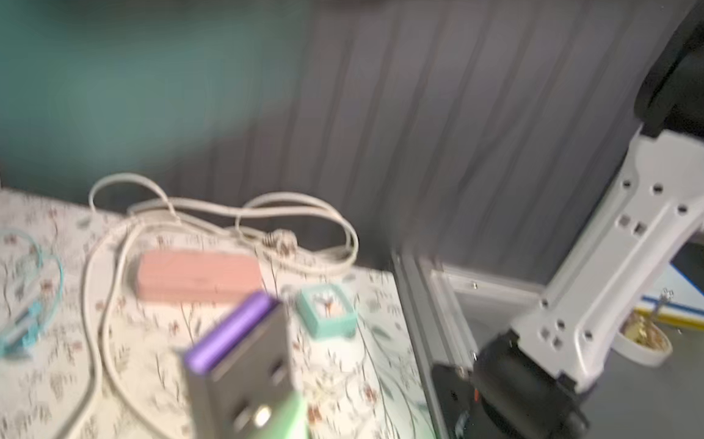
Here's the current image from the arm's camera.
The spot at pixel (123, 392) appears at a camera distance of 39.0 cm.
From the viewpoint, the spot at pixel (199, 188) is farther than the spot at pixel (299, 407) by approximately 56.1 cm.
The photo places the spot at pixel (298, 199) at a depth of 67.4 cm.
